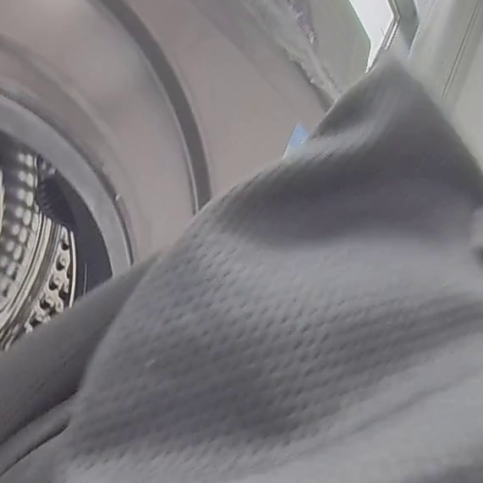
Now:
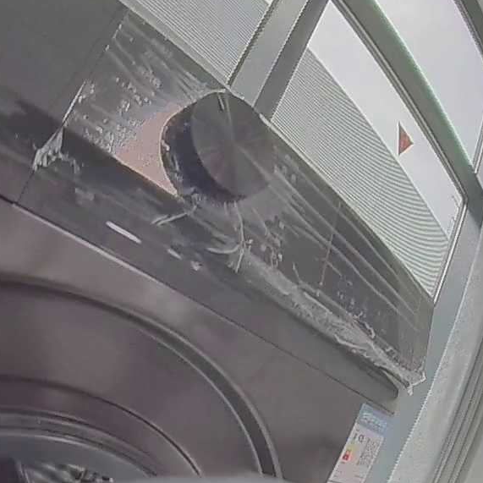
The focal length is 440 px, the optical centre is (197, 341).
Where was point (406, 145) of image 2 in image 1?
out of view
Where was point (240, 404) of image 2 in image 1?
[174, 83]
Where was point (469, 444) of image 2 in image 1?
hidden
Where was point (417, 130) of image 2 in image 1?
out of view
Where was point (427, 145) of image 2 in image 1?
out of view
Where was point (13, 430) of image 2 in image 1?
out of view
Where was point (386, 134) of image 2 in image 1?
out of view
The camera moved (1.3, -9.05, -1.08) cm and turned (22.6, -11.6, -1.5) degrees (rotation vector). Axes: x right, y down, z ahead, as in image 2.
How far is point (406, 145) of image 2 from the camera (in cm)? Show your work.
Match in image 1: out of view, so can't triangulate
Depth ≈ 160.2 cm
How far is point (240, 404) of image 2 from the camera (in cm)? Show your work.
Match in image 1: (174, 83)
Lens distortion: too large to triangulate
Depth ≈ 28.3 cm
